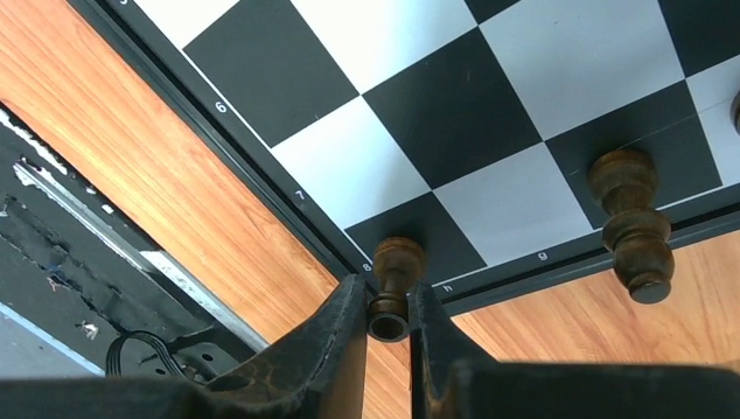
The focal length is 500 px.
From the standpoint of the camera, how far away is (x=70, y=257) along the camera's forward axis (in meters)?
0.248

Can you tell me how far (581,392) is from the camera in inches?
1.22

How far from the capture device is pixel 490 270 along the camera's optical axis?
0.543 feet

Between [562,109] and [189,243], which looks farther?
[189,243]

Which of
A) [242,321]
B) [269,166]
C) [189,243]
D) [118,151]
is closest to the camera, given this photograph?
[269,166]

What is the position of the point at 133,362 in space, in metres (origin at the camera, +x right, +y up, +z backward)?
(-0.130, -0.084, -0.282)

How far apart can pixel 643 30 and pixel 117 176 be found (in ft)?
0.623

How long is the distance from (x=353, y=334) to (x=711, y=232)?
0.107m

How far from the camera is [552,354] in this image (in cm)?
21.5

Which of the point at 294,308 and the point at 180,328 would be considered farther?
the point at 180,328

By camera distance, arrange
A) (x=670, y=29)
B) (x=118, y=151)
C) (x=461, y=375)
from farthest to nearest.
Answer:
(x=118, y=151)
(x=670, y=29)
(x=461, y=375)

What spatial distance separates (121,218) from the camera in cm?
22.2

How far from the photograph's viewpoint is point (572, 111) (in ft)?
0.409

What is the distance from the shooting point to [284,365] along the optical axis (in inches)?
3.25

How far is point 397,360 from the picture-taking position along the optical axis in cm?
24.3

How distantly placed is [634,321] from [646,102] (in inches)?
4.33

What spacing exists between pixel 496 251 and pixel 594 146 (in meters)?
0.047

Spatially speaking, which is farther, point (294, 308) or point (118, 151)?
point (294, 308)

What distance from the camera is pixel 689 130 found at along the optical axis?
0.120 meters

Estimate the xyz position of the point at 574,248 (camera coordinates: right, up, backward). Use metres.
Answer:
(0.064, -0.012, -0.151)

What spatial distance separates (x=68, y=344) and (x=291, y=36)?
0.256 meters

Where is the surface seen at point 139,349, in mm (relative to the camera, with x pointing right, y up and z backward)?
(-124, -76, -277)

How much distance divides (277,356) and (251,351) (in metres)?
0.190
